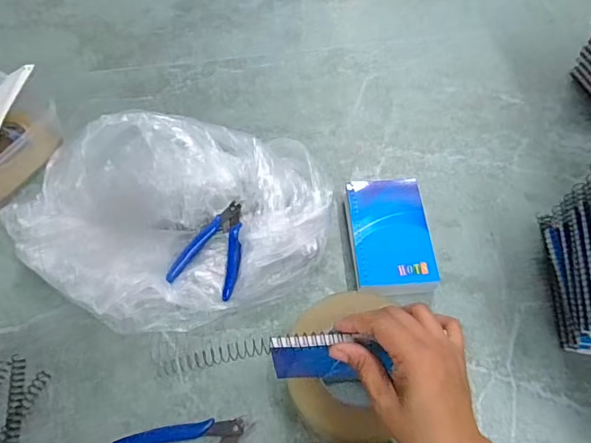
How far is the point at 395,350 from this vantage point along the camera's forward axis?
313mm

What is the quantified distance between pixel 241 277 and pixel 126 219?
13.8 cm

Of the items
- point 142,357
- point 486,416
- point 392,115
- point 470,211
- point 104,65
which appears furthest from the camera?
point 104,65

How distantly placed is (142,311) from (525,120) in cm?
53.8

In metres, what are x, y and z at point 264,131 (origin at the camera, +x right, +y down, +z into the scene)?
(-0.042, -0.122, 0.641)

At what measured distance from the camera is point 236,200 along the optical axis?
55.3 cm

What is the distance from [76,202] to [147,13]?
439mm

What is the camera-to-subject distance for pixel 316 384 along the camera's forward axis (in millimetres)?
418

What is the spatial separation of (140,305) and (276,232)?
0.16m

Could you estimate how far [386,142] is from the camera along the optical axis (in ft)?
2.03

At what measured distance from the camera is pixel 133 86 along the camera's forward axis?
2.289ft

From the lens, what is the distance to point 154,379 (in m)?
0.47

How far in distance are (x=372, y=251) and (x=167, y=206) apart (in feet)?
0.75

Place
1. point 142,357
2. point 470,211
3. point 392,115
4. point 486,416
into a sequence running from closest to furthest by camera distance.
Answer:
point 486,416 < point 142,357 < point 470,211 < point 392,115

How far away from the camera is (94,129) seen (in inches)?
19.87

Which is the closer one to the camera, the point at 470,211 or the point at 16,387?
the point at 16,387

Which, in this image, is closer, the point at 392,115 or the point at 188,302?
the point at 188,302

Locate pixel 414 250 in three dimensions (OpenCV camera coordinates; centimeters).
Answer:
(12.5, 3.1, 50.0)

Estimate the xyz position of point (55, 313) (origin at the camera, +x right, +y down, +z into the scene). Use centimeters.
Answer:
(-26.1, 10.0, 52.1)

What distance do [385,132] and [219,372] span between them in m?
0.36

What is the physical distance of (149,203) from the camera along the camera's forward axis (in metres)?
0.52

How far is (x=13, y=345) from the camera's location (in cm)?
49.6

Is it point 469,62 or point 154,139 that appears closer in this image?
point 154,139
